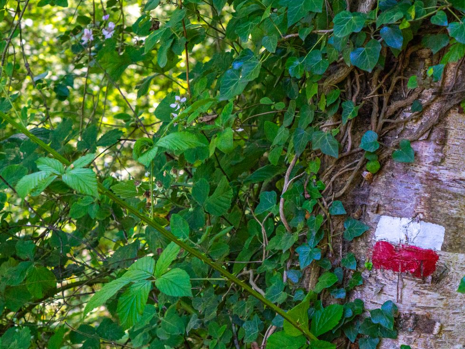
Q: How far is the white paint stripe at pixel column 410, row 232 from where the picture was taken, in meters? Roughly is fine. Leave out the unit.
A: 1.00
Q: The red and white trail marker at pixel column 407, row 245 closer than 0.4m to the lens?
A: nope
